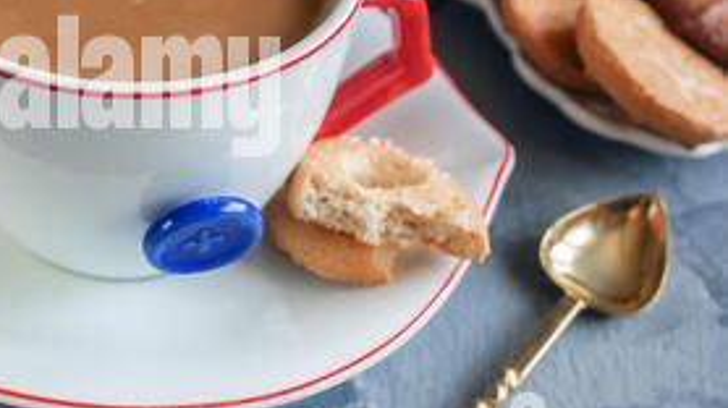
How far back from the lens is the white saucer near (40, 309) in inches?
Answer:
14.6
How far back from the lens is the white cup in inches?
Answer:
13.7
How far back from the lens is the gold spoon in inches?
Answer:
15.7
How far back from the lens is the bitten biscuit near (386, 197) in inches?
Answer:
14.7
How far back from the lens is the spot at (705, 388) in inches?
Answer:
15.1
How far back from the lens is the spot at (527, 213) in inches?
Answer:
16.5
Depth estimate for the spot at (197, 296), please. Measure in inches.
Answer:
14.8
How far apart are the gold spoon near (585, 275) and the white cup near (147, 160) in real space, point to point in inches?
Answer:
4.3
